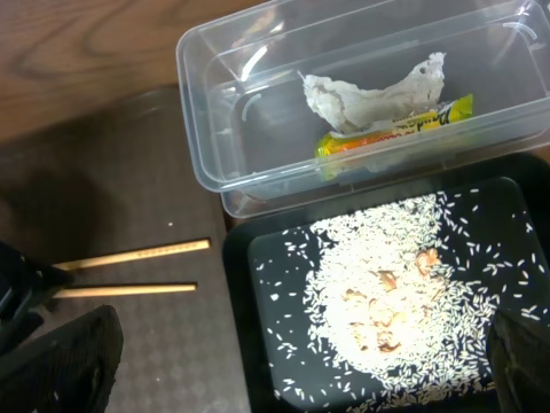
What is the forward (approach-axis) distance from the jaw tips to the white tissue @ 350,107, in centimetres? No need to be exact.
26 cm

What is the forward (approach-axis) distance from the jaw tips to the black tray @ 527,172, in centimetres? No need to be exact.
22 cm

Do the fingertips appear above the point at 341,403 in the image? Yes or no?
Yes

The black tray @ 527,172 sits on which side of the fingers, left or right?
Right

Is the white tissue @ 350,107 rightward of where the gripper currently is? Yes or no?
Yes

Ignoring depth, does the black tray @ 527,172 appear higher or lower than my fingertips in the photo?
Higher

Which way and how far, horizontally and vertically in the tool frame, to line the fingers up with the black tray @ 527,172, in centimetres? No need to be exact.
Right by 19 cm, down by 3 cm

